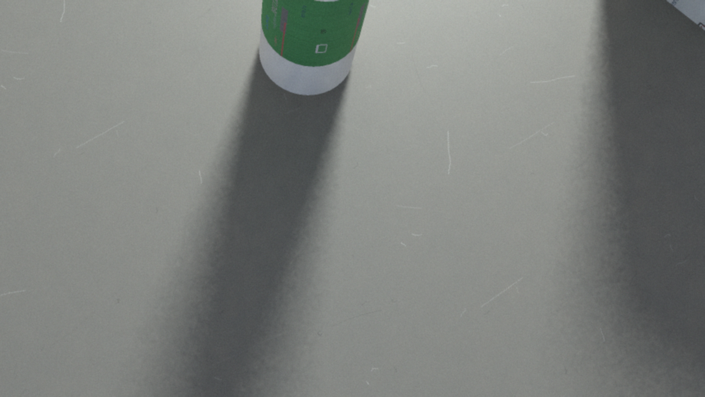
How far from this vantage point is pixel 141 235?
55.9 centimetres

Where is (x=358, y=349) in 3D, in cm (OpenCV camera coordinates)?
(0.3, 8.7, 55.4)

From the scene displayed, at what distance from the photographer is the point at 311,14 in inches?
19.92

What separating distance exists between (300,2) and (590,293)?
249 mm

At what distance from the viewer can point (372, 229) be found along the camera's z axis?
578 mm

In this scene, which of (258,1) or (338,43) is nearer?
(338,43)

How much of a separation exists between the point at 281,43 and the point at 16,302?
8.22 inches

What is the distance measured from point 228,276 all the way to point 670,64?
32.6 cm

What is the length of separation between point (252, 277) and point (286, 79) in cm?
12.3

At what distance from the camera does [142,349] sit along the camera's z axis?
0.54m

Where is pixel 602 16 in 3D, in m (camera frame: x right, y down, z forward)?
(0.168, -0.123, 0.646)

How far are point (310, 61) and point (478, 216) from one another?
0.14 metres

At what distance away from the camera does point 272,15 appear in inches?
20.90

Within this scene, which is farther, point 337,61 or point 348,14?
point 337,61

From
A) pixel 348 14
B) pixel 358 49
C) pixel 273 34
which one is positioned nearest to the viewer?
pixel 348 14

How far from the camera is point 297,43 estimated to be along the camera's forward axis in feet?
1.77

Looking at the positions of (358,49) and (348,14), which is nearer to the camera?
(348,14)

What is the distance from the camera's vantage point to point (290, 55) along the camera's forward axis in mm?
555

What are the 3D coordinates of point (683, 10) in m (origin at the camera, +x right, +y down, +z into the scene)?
(0.225, -0.128, 0.652)

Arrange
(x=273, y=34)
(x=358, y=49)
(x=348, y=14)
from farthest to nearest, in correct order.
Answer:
(x=358, y=49) → (x=273, y=34) → (x=348, y=14)

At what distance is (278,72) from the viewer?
0.58m

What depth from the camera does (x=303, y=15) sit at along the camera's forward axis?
50.9 cm

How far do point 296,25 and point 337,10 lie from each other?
0.03 meters
